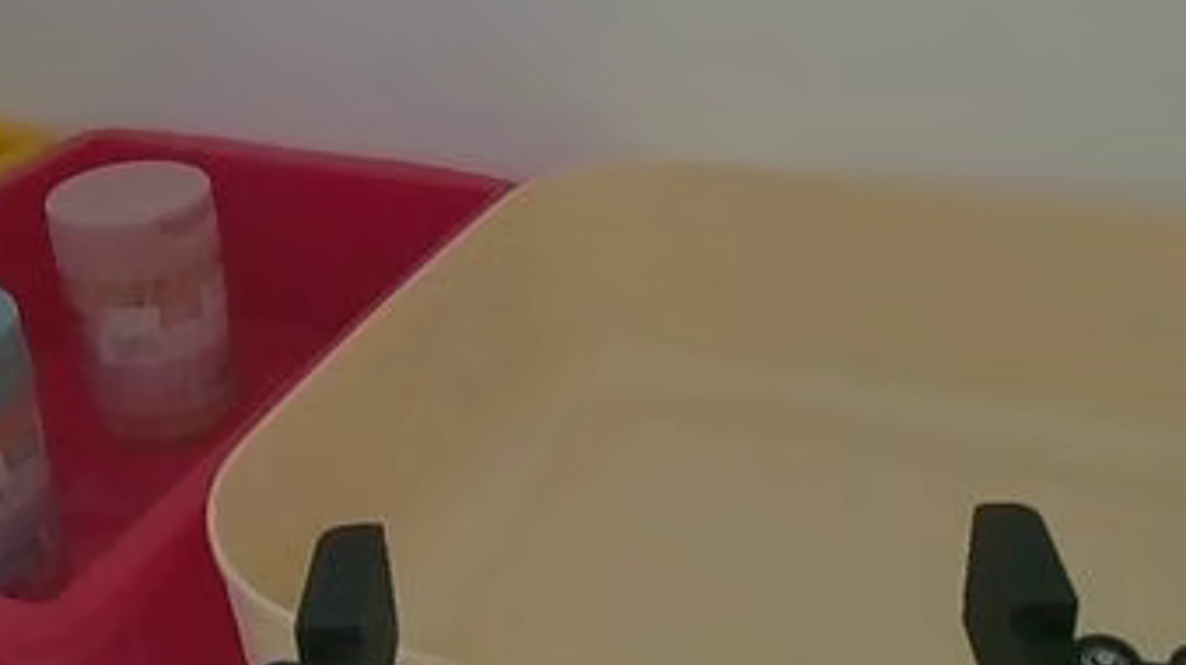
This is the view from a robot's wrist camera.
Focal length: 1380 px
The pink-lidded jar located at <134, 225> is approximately 1.7 in in width.
